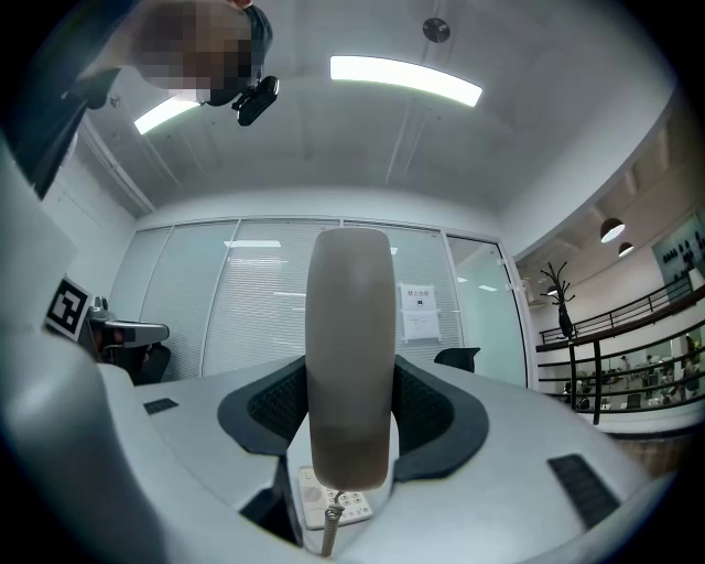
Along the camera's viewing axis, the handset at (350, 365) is 0.08 meters out.
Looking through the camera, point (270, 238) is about 1.46 meters away.
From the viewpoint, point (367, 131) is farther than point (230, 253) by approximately 0.31 meters.
